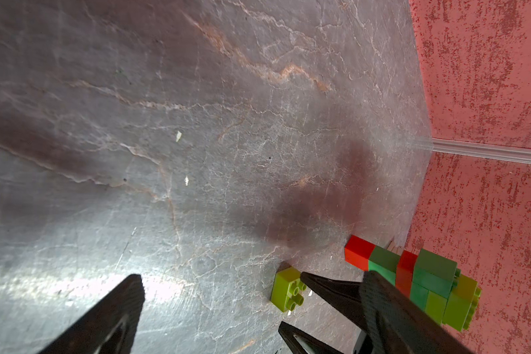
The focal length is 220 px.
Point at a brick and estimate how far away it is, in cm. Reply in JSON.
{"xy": [289, 288], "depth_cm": 23.7}
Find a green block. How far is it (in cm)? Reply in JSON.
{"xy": [420, 278], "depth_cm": 29.2}
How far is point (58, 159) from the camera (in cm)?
10.3
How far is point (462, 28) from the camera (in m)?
0.412
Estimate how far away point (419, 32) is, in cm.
45.8
